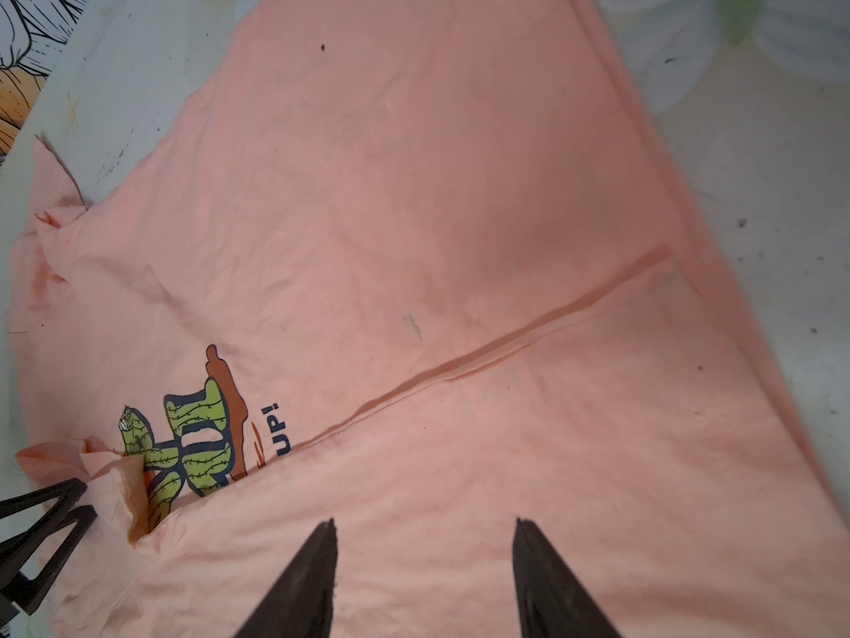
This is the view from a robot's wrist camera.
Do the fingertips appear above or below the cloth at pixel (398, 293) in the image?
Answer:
Below
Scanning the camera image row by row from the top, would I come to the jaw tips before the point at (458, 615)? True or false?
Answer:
True
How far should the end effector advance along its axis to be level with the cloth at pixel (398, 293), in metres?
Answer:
~0.112 m
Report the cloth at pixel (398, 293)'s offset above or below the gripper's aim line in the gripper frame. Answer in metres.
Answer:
0.022 m up
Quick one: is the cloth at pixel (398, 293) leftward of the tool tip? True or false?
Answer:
True
